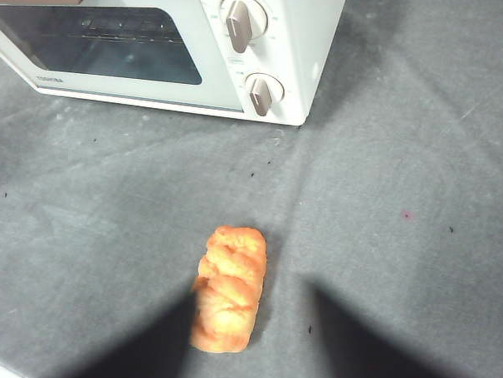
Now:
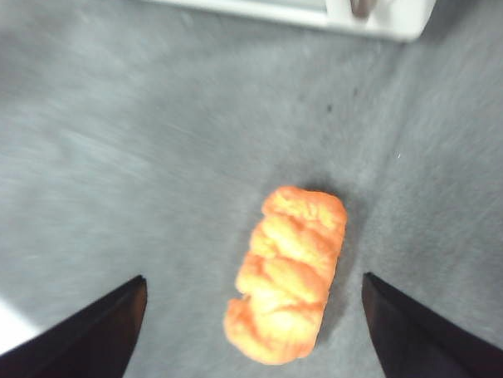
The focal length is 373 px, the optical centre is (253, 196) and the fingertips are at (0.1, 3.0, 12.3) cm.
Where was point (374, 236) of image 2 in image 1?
[288, 259]
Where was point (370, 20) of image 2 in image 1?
[270, 115]
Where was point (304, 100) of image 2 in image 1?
[234, 170]
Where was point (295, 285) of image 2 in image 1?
[231, 291]
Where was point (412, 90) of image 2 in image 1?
[306, 159]
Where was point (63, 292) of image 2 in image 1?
[44, 336]
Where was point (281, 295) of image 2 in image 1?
[221, 300]
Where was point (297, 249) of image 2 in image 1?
[231, 266]
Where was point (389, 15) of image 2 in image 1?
[281, 111]
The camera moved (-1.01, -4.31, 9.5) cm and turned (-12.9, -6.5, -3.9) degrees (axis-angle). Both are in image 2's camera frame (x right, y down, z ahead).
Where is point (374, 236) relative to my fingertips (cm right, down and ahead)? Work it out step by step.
Match in image 1: (288, 259)
Lens distortion: small
With the camera's turn undone = (288, 259) rotated by (12.9, 6.5, 3.9) degrees = (329, 178)
Disparity in y = 178 - 236 = -58 px
Pixels from centre = 178 - 196 = -18 px
Depth = (focal length * move down - pixels from centre * move ahead) / disparity = (373 * (-4.31) - (-18) * 9.5) / (-58) = (-1607.63 - (-171)) / (-58) = -1436.63 / (-58) = 24.8 cm
Right of the camera = (x - centre x) * depth / focal length = (374 - 253) * 24.8 / 373 = 8.0 cm
Down from the camera = (y - centre y) * depth / focal length = (236 - 196) * 24.8 / 373 = 2.7 cm
From the fingertips = (right, down, depth) - fingertips = (8.0, 2.7, 24.8) - (0.1, 3.0, 12.3) = (7.9, -0.3, 12.5) cm
Between the fingers? no
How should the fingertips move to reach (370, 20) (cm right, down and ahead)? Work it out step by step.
Match in image 1: (270, 115)
Lens distortion: small
With the camera's turn undone = (270, 115) rotated by (12.9, 6.5, 3.9) degrees = (325, 22)
Disparity in x = 325 - 370 = -45 px
Pixels from centre = 325 - 253 = 72 px
Depth = (focal length * move right - pixels from centre * move ahead) / disparity = (373 * (-1.01) - 72 * 9.5) / (-45) = (-376.73 - 684) / (-45) = -1060.73 / (-45) = 23.6 cm
Right of the camera = (x - centre x) * depth / focal length = (370 - 253) * 23.6 / 373 = 7.4 cm
Down from the camera = (y - centre y) * depth / focal length = (20 - 196) * 23.6 / 373 = -11.1 cm
From the fingertips = (right, down, depth) - fingertips = (7.4, -11.1, 23.6) - (0.1, 3.0, 12.3) = (7.3, -14.1, 11.3) cm
Between the fingers? no
